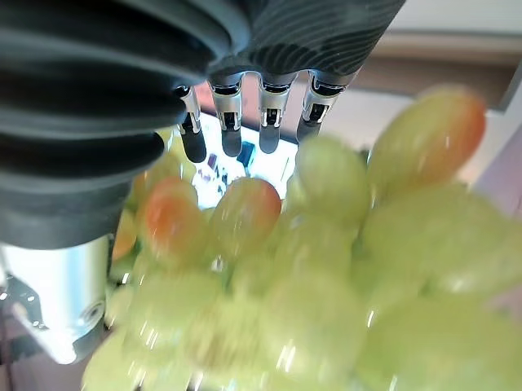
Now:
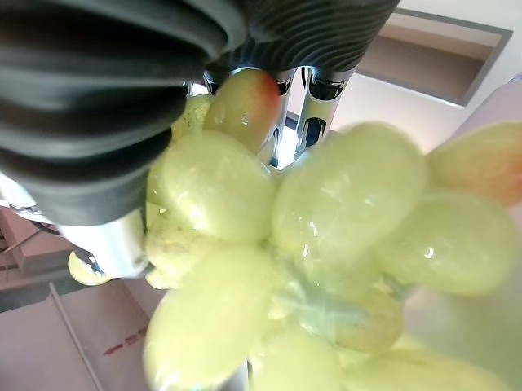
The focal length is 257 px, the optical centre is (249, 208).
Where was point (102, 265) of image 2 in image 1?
moved
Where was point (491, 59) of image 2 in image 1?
out of view
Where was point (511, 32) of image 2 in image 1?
out of view
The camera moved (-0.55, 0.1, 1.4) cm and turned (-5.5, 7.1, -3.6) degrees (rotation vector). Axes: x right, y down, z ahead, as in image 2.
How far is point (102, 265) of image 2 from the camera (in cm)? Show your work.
In image 1: it moved, so can't triangulate
Depth by eye ≈ 7.1 cm
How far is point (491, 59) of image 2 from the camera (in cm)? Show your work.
In image 1: out of view, so can't triangulate
Depth by eye ≈ 93.6 cm
